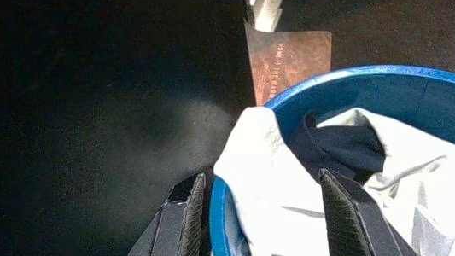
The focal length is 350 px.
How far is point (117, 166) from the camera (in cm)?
21.0
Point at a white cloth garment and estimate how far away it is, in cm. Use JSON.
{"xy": [429, 191], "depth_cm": 33.2}
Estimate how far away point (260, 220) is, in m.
0.340
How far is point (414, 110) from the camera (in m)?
0.359
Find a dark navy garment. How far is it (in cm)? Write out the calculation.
Location: (349, 150)
Edge pixels: (289, 140), (383, 163)
Apparent size = sqrt((383 - 289)^2 + (163 - 140)^2) = 97 px
Physical size ≈ 9.8 cm
Distance from the camera = focal length * physical size / apparent size = 350 * 9.8 / 97 = 35.4 cm
